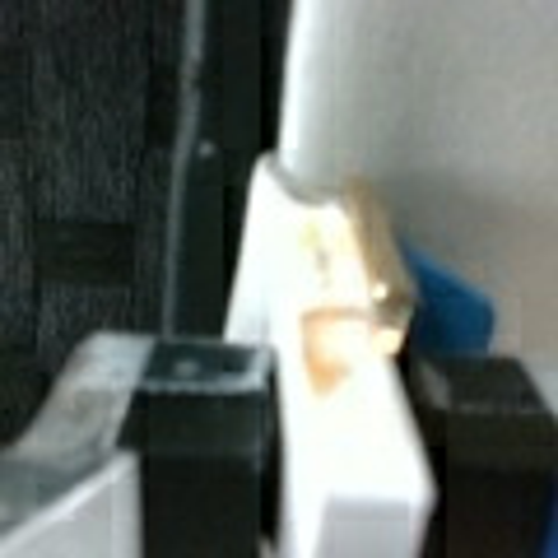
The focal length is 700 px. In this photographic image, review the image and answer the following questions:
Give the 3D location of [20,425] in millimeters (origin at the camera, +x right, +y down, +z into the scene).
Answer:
(-123, 55, 313)

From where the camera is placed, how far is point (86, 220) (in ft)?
0.86

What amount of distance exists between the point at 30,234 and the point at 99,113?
2.16 inches

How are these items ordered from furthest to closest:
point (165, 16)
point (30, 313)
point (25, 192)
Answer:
point (30, 313)
point (25, 192)
point (165, 16)

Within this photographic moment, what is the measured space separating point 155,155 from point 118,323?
0.08 meters

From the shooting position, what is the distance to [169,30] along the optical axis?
0.747ft

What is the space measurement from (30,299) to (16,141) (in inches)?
2.57

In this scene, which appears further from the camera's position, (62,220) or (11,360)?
(11,360)

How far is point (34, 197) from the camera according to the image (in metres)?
0.25

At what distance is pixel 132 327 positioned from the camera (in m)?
0.29

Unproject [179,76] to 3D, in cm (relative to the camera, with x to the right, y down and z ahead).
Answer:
(-4.1, -7.5, 23.6)

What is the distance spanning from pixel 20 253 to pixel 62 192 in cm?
3.1

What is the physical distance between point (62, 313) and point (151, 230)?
0.174 feet

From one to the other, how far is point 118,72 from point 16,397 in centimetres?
15.1

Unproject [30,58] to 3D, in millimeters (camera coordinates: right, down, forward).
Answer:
(-86, -77, 228)

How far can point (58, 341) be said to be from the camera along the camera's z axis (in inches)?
11.48

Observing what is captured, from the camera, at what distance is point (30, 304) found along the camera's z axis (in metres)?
0.28

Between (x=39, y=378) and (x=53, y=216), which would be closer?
(x=53, y=216)

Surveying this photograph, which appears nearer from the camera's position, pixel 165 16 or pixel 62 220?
pixel 165 16

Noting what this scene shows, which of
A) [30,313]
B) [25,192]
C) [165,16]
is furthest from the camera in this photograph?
[30,313]

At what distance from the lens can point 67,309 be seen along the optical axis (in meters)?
0.28

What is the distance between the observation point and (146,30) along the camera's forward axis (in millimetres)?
227

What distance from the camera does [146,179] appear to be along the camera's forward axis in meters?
0.26
